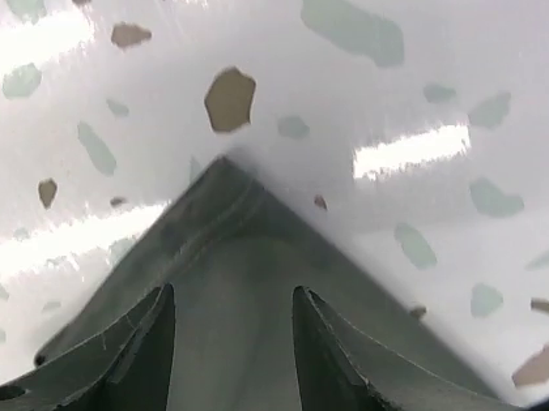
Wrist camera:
Give me the depth of the surface at (68, 188). (Unit: m) Answer: 0.162 meters.
distance the surface at (177, 287) and the surface at (175, 360)
(Unit: m) Answer: 0.033 meters.
Tell me the distance from the camera to the surface at (77, 91). (Unit: m) Answer: 0.149 meters.
Please give distance of the surface at (505, 93) from the surface at (225, 218). (Unit: m) Answer: 0.088 meters.
I'd like to know which is nearer the camera: the surface at (505, 93) or the surface at (177, 287). Answer: The surface at (505, 93).
